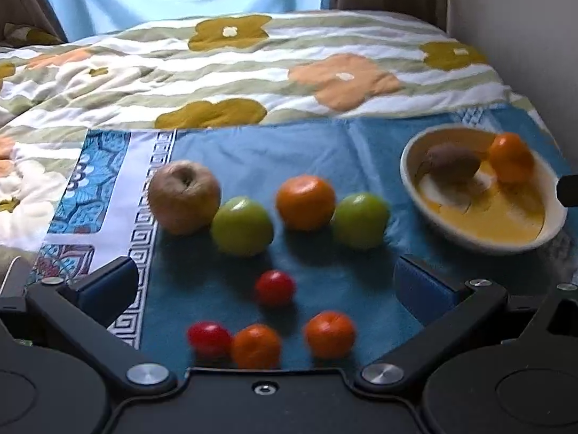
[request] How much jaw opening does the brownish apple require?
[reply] Measured across, the brownish apple comes to 70mm.
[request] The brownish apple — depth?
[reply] The brownish apple sits 358mm from the camera.
